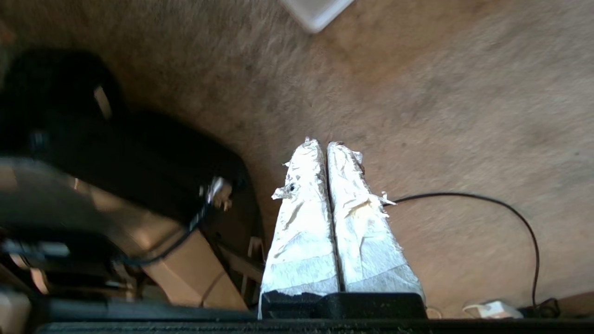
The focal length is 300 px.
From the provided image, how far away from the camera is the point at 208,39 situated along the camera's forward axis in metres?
0.399

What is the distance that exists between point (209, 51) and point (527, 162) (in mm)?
563

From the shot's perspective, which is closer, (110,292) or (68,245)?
(68,245)

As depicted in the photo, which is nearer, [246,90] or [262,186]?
[246,90]

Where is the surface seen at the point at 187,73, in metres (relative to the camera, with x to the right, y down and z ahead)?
(-0.161, -0.141, 0.434)

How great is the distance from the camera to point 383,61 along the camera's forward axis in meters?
0.408

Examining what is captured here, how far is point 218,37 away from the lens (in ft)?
1.299

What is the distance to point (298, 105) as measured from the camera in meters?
0.463

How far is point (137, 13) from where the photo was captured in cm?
38.1

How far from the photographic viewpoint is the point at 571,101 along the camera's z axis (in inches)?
17.27

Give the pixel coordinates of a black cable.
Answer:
[506,205]

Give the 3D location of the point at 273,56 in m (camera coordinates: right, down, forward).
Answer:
(-0.034, -0.155, 0.410)

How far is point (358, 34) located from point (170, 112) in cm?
31.4

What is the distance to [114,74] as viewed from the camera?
442mm

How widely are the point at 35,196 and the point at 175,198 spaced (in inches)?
4.49

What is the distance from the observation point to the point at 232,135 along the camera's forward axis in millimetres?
508

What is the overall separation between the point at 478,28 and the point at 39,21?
57.3cm

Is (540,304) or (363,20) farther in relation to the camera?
(540,304)
